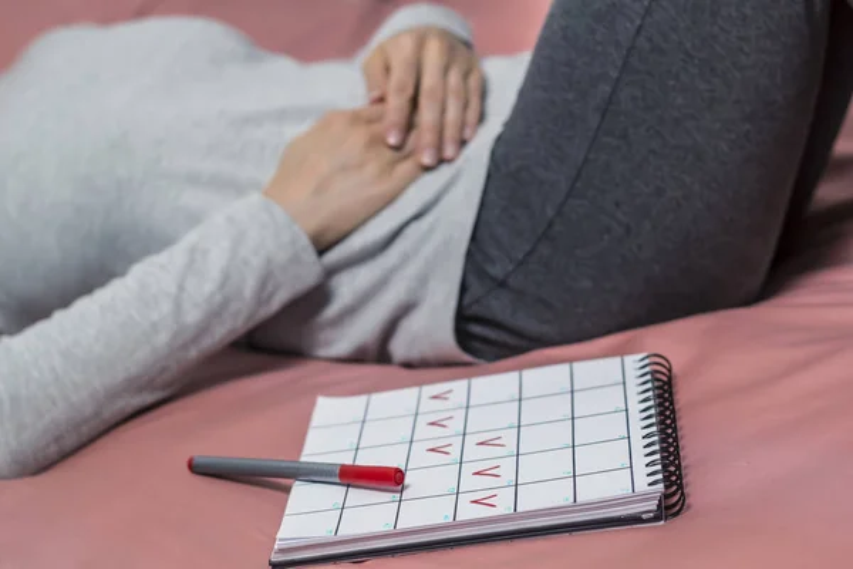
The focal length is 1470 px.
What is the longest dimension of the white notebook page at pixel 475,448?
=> Approx. 0.210 meters
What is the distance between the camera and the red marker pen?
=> Approx. 0.897 meters
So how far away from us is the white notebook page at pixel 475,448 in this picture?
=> Approx. 0.891 meters
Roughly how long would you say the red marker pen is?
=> Approx. 0.131 meters
